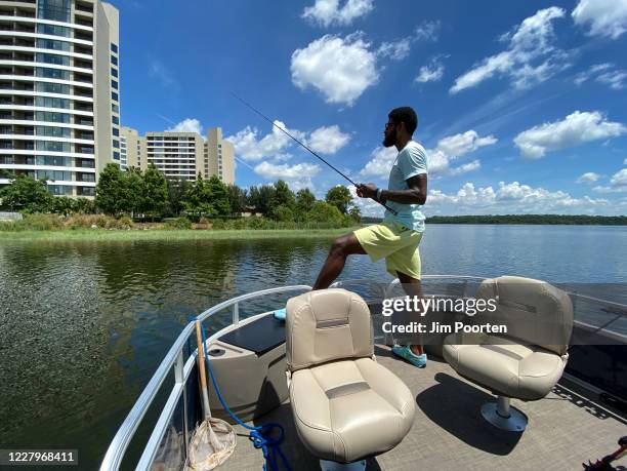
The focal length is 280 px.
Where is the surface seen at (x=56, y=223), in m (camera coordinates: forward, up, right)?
(32.62, 1.46, -30.38)

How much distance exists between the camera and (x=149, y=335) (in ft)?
24.0

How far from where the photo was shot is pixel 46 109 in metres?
47.8

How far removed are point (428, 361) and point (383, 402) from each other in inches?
77.7

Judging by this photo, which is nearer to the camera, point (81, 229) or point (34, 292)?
point (34, 292)

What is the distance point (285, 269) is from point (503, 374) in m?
15.9

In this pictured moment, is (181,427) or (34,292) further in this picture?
(34,292)

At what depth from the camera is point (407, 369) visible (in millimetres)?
3166

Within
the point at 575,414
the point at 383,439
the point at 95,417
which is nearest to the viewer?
the point at 383,439

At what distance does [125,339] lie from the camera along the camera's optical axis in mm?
6992

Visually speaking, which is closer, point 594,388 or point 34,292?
point 594,388

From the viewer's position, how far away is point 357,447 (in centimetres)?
150

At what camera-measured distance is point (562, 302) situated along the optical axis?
7.62ft

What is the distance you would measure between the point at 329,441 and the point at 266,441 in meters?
0.97

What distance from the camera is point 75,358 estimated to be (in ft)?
19.6

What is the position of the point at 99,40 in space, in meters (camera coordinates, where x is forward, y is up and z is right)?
(52.41, 37.02, -40.62)

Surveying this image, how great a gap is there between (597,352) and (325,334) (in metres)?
2.91

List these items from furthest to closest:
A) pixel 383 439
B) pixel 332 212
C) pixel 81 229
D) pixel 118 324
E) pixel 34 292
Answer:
pixel 332 212, pixel 81 229, pixel 34 292, pixel 118 324, pixel 383 439

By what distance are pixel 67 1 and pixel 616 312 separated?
260 feet

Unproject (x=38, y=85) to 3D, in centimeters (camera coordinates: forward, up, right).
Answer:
(4747, 2577, -4738)

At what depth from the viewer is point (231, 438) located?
2.19 metres

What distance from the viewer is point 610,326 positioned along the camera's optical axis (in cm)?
283

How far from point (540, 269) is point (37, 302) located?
90.4ft
